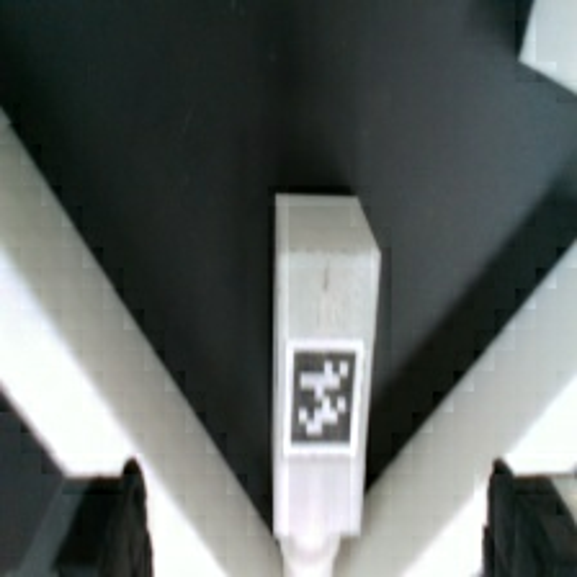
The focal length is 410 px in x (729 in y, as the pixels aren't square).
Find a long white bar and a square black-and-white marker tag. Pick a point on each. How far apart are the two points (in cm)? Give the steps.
Long white bar: pixel (75, 367), depth ≈ 12.1 cm
Square black-and-white marker tag: pixel (323, 382), depth ≈ 12.8 cm
Gap across the image ≈ 7.4 cm
Depth gap = 12.8 - 12.1 = 0.7 cm
Distance = √(gap across the image² + depth gap²) = √(7.4² + 0.7²) = 7.4 cm
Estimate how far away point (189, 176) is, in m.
0.142
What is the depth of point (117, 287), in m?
0.149
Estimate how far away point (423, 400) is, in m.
0.170
